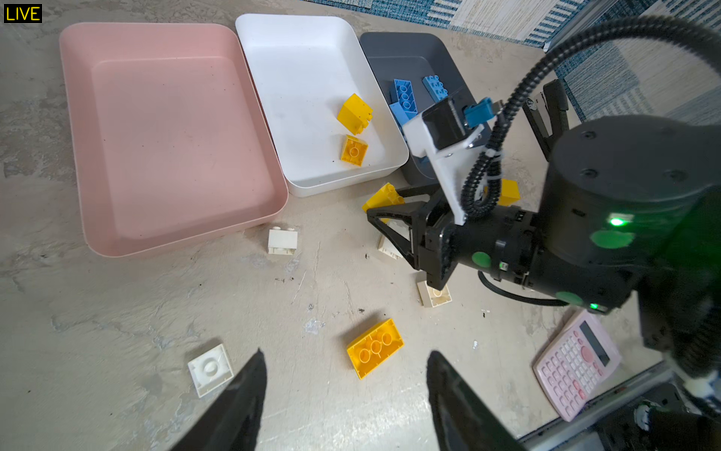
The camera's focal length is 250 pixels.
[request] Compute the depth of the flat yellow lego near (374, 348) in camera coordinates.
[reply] 28.8 cm
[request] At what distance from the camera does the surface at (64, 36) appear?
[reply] 27.7 cm
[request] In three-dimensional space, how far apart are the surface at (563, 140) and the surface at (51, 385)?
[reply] 42.1 cm
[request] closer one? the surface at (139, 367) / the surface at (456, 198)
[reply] the surface at (456, 198)
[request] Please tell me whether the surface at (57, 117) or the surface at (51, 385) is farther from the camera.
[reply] the surface at (57, 117)
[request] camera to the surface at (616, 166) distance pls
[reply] 12.2 cm
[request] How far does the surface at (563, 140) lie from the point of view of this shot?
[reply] 14.2 cm
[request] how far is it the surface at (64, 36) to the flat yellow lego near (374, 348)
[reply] 47.5 cm
